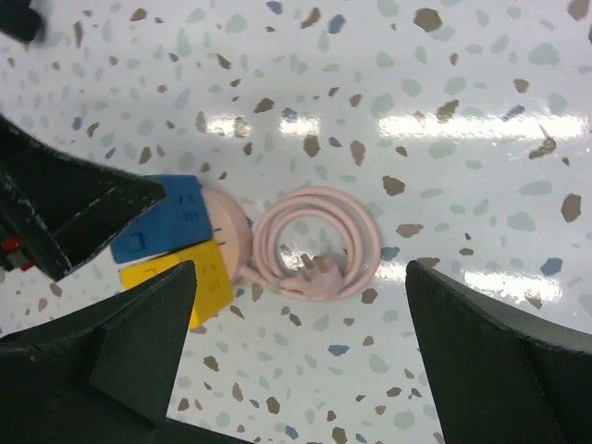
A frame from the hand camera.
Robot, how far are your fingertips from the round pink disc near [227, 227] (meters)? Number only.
0.182
